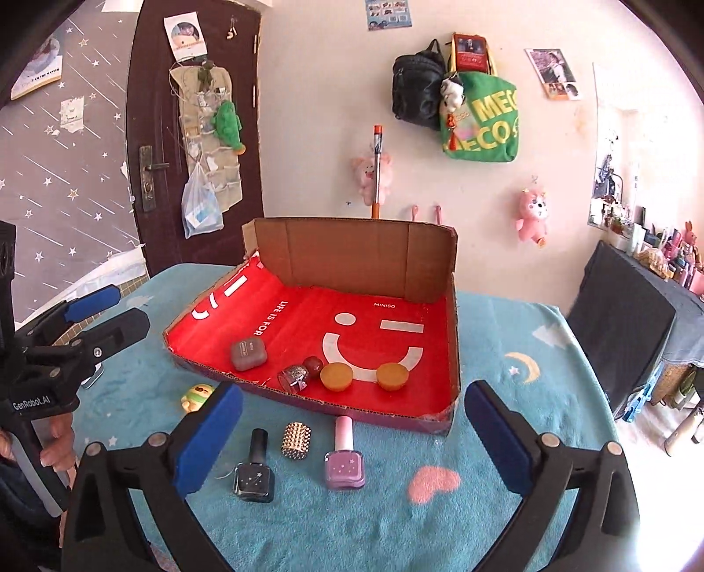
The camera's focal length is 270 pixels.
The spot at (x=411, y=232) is thirteen centimetres above the table.
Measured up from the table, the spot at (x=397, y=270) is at six centimetres.
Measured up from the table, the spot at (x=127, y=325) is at eighteen centimetres.
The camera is twenty-four centimetres above the table.
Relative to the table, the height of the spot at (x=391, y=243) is eleven centimetres.
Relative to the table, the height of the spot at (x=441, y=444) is zero centimetres.
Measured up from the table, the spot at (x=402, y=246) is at ten centimetres.
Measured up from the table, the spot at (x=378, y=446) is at zero centimetres.
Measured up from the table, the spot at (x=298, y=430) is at two centimetres.
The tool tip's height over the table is fourteen centimetres.
